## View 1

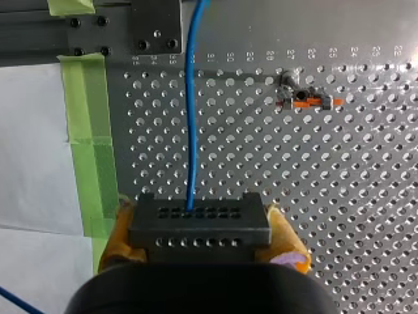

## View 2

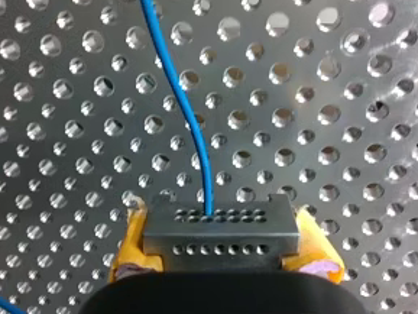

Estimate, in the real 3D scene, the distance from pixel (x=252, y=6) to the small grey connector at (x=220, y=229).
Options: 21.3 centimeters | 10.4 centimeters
10.4 centimeters
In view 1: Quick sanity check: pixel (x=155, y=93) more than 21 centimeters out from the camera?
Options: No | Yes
Yes
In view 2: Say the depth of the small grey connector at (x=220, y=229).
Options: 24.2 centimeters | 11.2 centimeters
11.2 centimeters
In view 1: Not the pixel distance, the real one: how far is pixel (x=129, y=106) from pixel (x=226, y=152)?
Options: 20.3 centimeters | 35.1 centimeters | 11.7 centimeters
11.7 centimeters
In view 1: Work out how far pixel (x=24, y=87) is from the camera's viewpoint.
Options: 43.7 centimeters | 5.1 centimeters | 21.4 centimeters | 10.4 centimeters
43.7 centimeters
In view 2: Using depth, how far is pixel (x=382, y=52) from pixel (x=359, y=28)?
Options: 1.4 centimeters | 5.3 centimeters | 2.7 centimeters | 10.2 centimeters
1.4 centimeters
